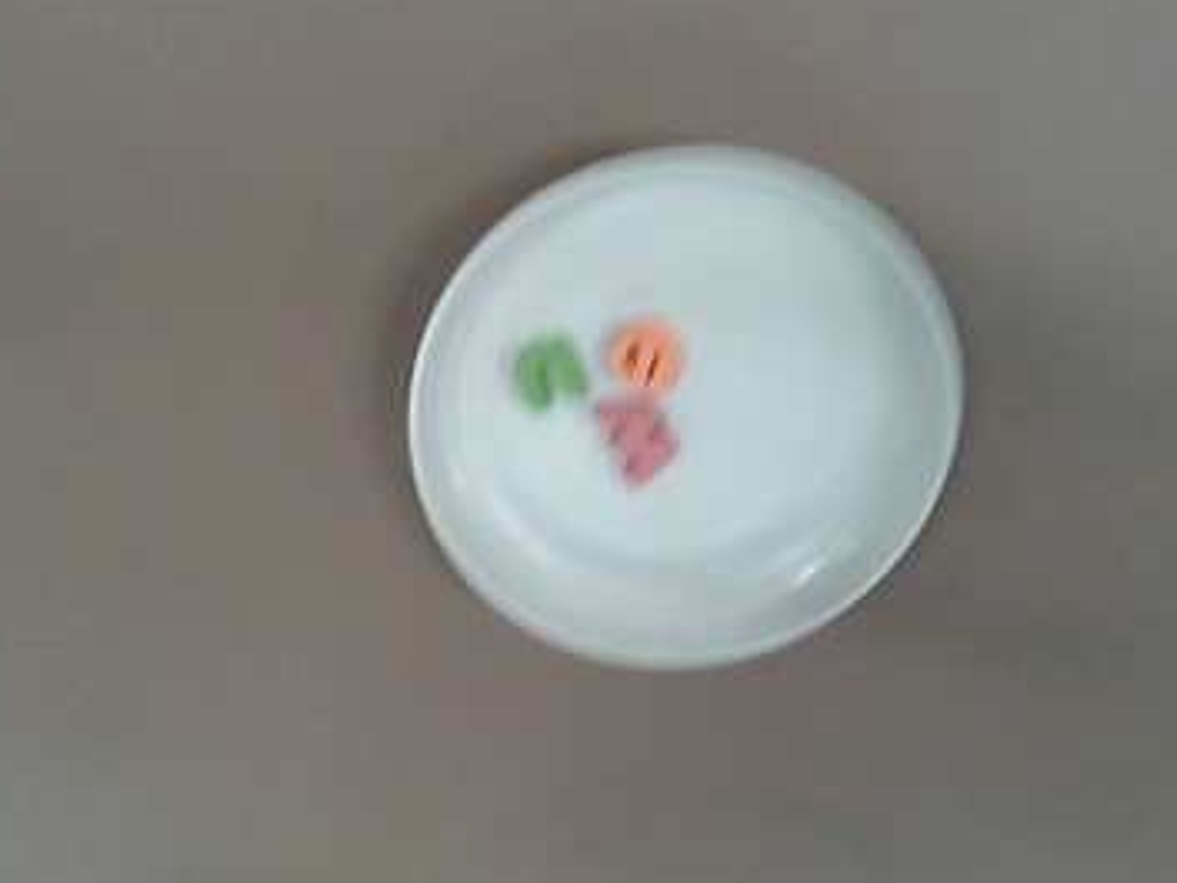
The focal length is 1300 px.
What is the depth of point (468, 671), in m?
0.541
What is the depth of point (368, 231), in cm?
45.9
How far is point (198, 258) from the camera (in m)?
0.462
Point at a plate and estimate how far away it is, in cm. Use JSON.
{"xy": [685, 418], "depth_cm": 48.7}
